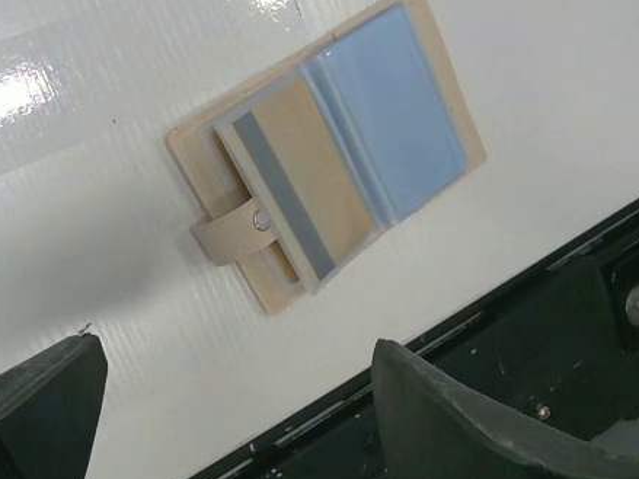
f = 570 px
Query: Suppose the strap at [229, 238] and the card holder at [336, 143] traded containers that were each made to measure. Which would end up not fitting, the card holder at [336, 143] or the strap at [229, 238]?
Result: The card holder
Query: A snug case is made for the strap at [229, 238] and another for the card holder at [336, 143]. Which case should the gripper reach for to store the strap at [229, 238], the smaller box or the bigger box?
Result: The smaller box
